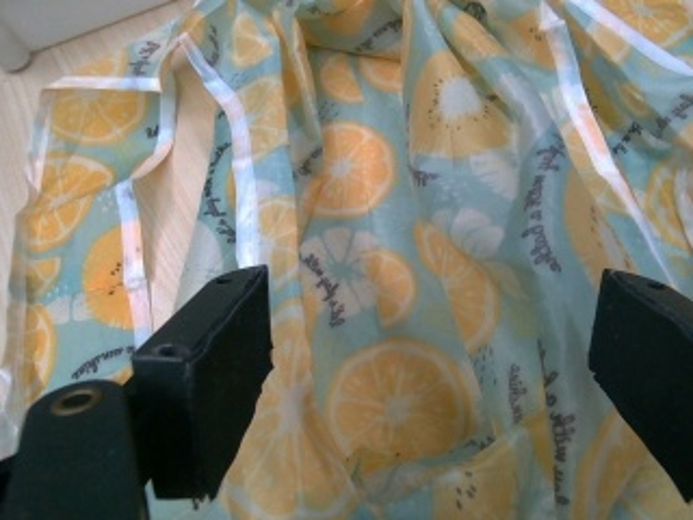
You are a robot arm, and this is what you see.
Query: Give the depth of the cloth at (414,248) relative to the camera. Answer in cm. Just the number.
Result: 19.8
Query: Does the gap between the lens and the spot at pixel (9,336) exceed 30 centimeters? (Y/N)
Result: N
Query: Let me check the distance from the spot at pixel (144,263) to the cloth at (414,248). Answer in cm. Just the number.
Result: 11.4
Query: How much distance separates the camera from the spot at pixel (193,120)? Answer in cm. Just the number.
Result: 23.6
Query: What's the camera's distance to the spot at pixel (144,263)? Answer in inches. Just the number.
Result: 8.1
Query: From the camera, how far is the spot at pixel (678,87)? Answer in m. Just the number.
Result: 0.162
